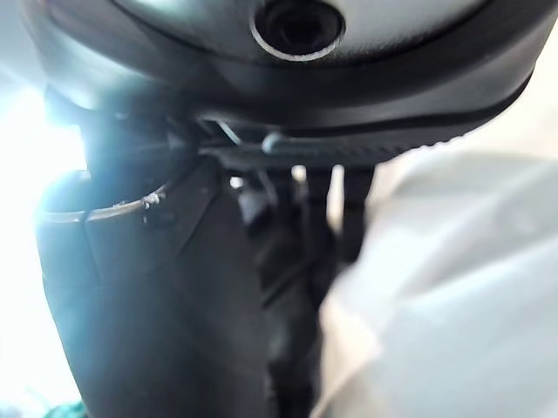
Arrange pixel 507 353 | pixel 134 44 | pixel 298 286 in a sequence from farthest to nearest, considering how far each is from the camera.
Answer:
pixel 298 286 > pixel 507 353 > pixel 134 44

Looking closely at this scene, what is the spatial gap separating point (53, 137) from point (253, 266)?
0.050 meters

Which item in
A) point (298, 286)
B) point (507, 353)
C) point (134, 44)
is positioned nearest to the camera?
point (134, 44)

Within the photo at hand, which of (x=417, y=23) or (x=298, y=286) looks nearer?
(x=417, y=23)

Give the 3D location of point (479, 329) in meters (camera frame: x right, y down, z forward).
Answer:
(0.055, 0.033, 0.074)

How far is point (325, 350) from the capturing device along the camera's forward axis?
0.082 meters

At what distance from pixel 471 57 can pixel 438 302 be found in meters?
0.065

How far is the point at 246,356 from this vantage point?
66 millimetres

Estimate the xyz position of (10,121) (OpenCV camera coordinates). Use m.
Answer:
(-0.221, -0.074, 0.208)

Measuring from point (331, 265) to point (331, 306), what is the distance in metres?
0.014

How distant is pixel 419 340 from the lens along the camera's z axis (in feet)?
0.243

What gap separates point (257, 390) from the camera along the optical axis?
0.070m

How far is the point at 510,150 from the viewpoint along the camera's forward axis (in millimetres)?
93

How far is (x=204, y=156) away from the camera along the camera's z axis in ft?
0.198

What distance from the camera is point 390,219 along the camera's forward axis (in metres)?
0.091

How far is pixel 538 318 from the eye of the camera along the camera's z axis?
0.232ft

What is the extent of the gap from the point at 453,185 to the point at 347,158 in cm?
5.4

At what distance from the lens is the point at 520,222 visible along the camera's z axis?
6.9cm

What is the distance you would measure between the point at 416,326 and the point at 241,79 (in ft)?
0.260

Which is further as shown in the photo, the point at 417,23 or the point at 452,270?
the point at 452,270

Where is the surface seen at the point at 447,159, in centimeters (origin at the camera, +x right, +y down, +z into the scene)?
(6.1, -2.0, 9.8)

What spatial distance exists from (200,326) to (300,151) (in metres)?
0.046

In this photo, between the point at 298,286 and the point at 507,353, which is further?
the point at 298,286
